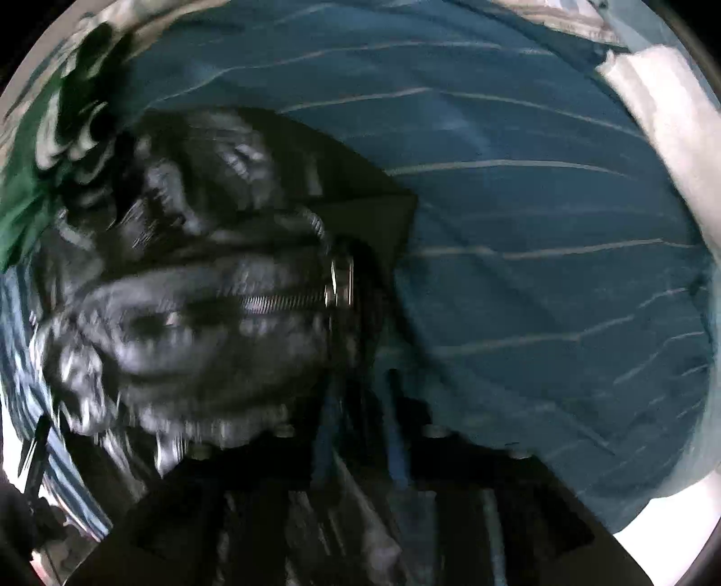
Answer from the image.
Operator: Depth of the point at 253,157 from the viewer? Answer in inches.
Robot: Roughly 4.4 inches from the viewpoint.
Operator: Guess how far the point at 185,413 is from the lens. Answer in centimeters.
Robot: Its depth is about 8.9 centimeters.
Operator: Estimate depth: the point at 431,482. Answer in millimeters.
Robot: Looks like 66 millimeters.
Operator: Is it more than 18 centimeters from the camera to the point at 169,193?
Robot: no
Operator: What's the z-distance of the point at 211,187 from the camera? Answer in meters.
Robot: Approximately 0.106 meters.
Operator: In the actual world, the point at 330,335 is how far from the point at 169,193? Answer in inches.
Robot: Best guess: 3.9 inches.
